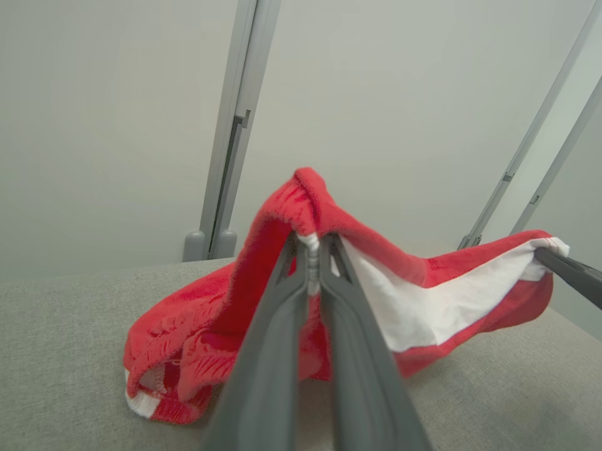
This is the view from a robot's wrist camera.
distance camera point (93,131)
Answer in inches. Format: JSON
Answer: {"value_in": 18.7}
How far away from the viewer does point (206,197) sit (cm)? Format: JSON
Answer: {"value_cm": 62.2}
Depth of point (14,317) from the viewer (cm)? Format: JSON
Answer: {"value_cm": 24.6}
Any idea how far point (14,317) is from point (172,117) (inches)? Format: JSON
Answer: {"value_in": 14.6}
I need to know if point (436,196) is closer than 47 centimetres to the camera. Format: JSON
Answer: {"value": false}
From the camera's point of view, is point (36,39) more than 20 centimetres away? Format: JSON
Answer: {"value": true}
